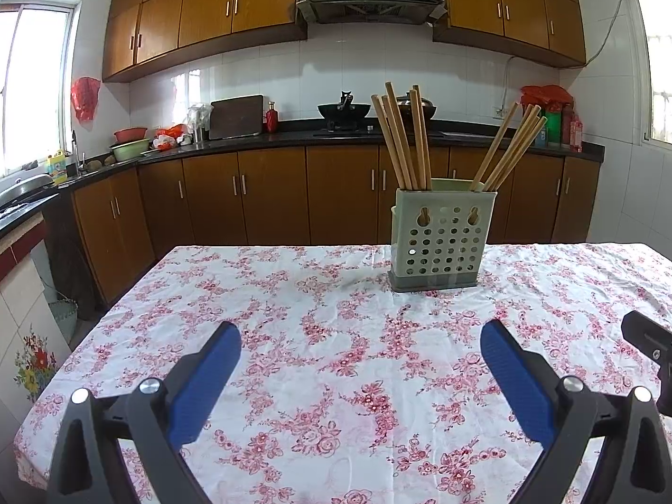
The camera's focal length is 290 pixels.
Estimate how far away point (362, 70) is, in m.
1.75
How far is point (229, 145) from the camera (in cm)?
142.7
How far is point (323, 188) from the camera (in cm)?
151.0
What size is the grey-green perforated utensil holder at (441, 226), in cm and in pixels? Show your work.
True size ≈ 15.4 cm
Opposite edges: (439, 288), (445, 179)
Size in pixels = √((445 − 439)² + (288 − 179)²) = 109 px
